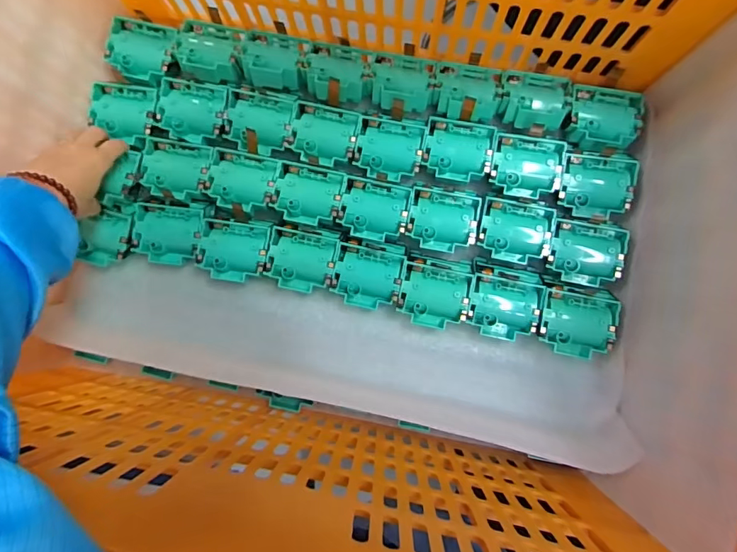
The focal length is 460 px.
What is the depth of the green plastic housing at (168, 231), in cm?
51.9
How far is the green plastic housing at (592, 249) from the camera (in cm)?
48.1
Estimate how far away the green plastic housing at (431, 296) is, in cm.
49.8
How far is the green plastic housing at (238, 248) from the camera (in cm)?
51.1
